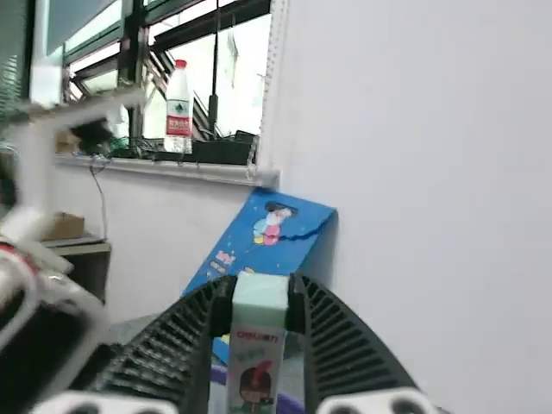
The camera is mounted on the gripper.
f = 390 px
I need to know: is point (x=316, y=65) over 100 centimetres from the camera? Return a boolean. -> False
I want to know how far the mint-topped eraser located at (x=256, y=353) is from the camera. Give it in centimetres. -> 12.2 centimetres.
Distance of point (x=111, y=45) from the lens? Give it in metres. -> 1.614 metres.
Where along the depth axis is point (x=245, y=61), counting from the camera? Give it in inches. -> 39.9 inches.
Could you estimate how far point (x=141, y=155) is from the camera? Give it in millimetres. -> 1051 millimetres.
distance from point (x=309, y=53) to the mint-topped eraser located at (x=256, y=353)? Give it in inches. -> 23.1 inches.
